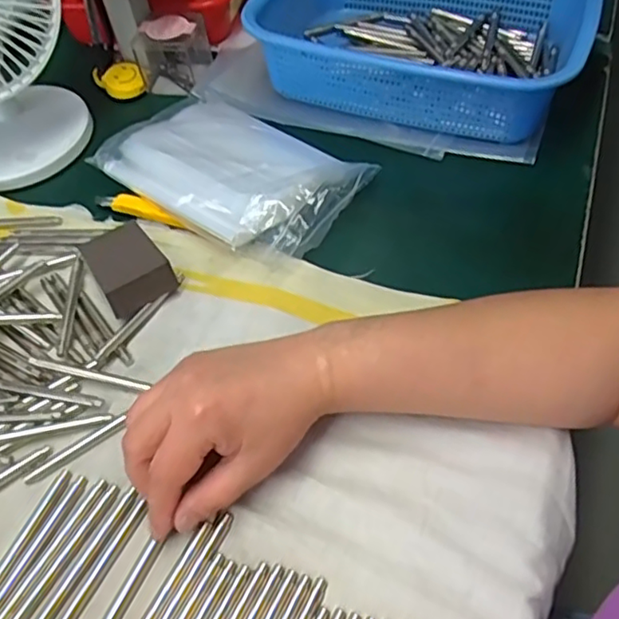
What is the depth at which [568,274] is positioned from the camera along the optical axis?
45.5 cm

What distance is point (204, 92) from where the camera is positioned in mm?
605

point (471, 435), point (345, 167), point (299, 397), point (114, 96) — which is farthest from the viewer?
point (114, 96)

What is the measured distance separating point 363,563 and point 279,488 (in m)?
0.064

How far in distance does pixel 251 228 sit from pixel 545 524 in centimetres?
27.5

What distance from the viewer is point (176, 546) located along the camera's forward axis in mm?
353

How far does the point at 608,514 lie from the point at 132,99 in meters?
0.593

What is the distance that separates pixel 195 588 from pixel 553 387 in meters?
0.226

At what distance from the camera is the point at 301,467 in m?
0.376

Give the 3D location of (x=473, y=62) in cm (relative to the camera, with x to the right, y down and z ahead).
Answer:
(15.0, -22.6, 57.2)

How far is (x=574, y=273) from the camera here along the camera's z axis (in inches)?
17.96

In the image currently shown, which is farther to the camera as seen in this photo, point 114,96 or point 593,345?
point 114,96

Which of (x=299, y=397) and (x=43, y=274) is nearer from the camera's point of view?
(x=299, y=397)

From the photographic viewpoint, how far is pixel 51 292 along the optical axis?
480 mm

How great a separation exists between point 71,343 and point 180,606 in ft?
0.665

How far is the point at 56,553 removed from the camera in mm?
361

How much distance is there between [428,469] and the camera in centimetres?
37.1

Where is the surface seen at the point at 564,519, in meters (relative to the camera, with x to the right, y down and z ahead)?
(0.146, 0.120, 0.358)

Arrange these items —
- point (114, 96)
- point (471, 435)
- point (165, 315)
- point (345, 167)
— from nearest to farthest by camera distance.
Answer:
point (471, 435), point (165, 315), point (345, 167), point (114, 96)

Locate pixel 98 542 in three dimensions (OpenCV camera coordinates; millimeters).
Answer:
(-122, 135, 362)

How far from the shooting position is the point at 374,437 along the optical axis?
0.386m

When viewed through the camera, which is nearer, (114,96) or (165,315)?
(165,315)

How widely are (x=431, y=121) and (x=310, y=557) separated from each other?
0.371 m
